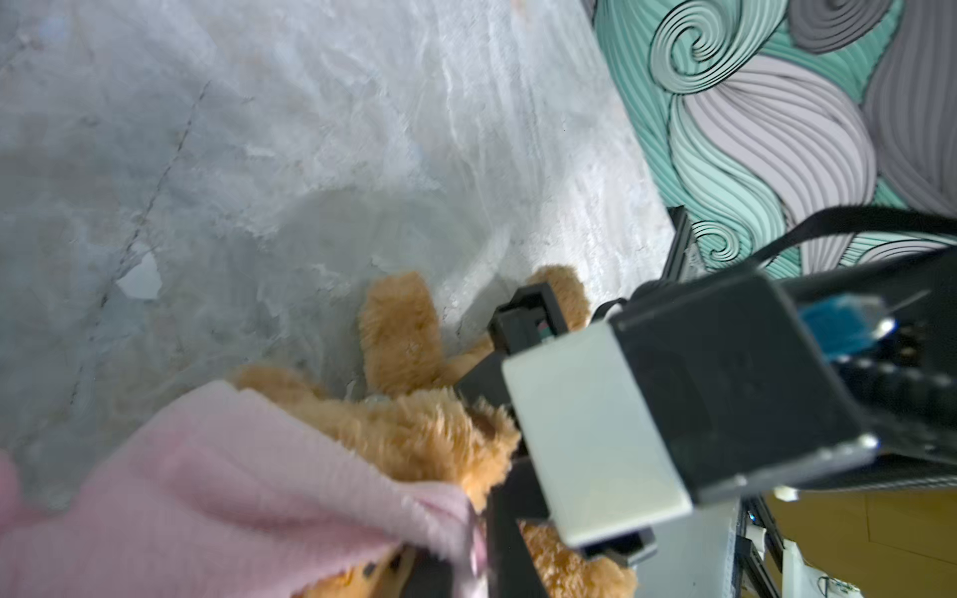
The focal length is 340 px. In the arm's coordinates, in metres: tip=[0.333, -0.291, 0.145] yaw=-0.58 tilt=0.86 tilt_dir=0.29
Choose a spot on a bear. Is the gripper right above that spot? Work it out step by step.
Bear: at (413, 430)
Spot straight below the gripper: (328, 428)
Gap right in the image ≈ -0.010 m, ignoring height (the point only appears right of the landing spot because of the viewpoint)
Gap up in the image ≈ 0.017 m
Image right, in the arm's axes = (cos(yaw), sin(yaw)) = (cos(-0.58), sin(-0.58)) = (0.836, -0.548)
Image up, in the arm's axes = (-sin(yaw), cos(yaw)) = (0.548, 0.836)
Move = gap right * image right + gap up * image up = -0.010 * (0.836, -0.548) + 0.017 * (0.548, 0.836) = (0.001, 0.020) m
New position = tip + move = (0.333, -0.291) + (0.001, 0.020) = (0.334, -0.271) m
Length of the move = sqrt(0.001^2 + 0.020^2) = 0.02002 m
Lined up (within 0.02 m)? 0.02002 >= 0.02, so no
